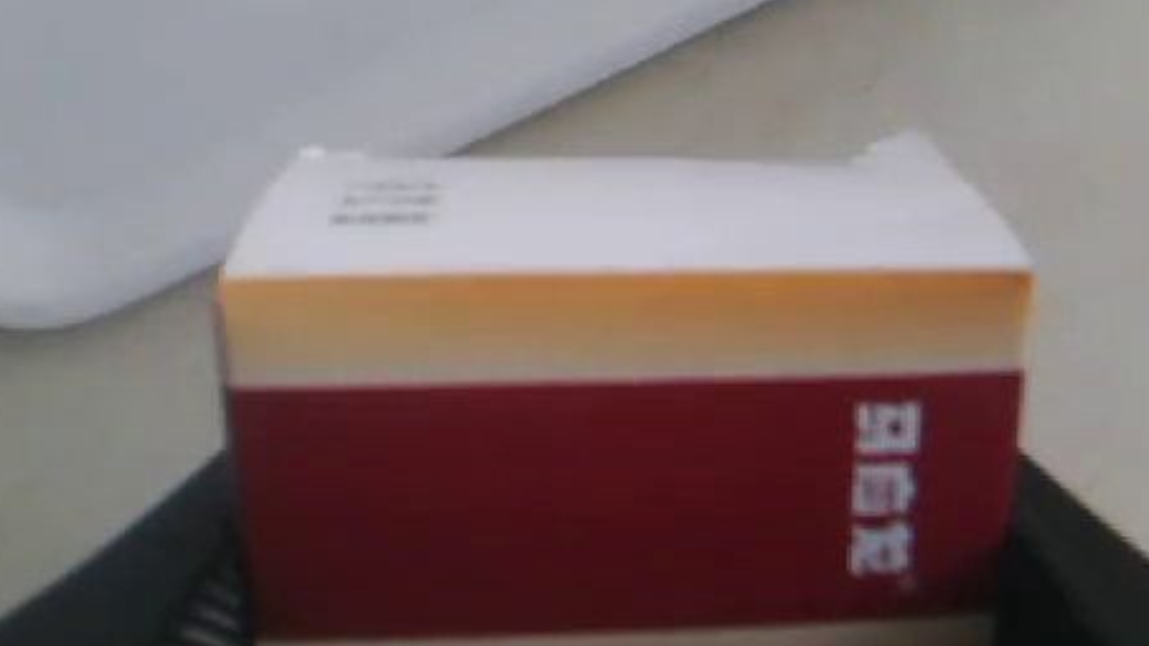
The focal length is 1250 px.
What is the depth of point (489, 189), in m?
0.11
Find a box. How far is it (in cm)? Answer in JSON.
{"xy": [624, 453], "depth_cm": 8.9}
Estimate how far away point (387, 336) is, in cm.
8.6
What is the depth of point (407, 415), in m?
0.09
